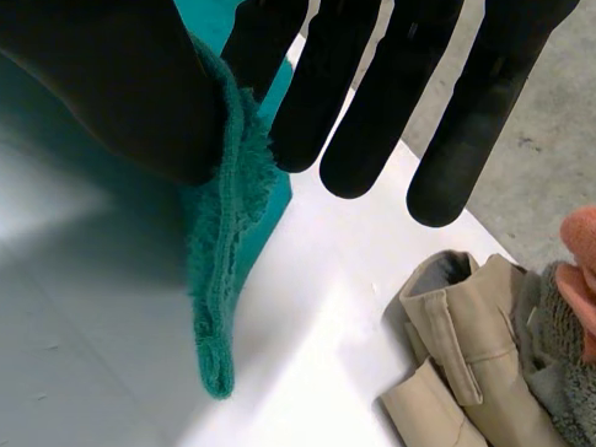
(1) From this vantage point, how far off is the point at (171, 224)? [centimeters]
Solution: About 21.4 centimeters.
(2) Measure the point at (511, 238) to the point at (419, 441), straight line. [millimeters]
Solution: 475 millimeters
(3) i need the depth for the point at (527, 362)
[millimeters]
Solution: Its depth is about 243 millimeters.
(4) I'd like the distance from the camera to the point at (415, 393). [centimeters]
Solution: Approximately 21.6 centimeters.
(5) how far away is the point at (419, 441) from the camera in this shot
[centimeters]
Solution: 21.0 centimeters or so.
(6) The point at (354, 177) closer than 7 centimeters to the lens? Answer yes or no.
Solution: no
